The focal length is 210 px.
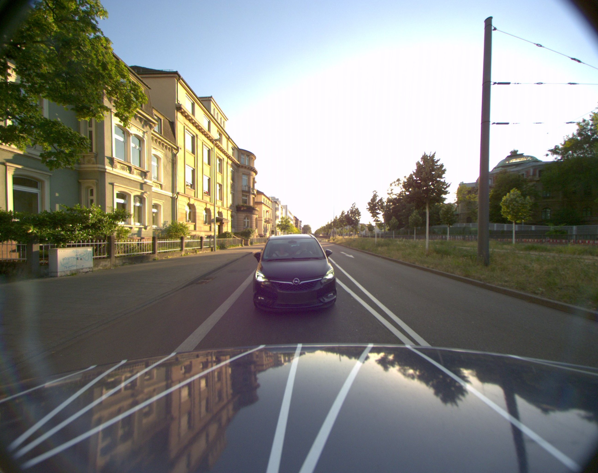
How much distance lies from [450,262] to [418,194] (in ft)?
13.5

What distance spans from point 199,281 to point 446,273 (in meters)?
9.29

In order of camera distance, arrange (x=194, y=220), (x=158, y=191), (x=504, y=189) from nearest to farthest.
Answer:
(x=158, y=191) → (x=194, y=220) → (x=504, y=189)

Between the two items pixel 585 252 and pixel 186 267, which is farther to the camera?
pixel 585 252

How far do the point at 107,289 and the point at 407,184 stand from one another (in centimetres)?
1484

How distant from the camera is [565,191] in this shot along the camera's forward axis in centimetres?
4712

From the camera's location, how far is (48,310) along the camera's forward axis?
4722 mm

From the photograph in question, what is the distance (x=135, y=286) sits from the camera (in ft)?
22.5

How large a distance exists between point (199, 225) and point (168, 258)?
37.3 ft

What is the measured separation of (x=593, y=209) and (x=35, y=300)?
311 feet

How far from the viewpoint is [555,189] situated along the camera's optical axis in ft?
158

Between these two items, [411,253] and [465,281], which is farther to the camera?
[411,253]

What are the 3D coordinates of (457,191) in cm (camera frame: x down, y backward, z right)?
(-1346, -5960, 4455)

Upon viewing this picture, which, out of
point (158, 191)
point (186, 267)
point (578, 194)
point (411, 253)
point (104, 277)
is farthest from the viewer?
point (578, 194)

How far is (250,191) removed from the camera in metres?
37.2

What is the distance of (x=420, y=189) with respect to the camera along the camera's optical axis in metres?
12.2

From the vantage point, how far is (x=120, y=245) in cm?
982

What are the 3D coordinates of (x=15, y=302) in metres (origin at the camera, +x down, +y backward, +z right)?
(1.54, -5.09, -6.91)

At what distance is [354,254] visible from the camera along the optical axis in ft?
55.5

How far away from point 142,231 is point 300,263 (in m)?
13.9

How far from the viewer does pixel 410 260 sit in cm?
1066

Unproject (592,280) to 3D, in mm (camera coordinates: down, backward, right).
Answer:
(1111, -5638, 7843)
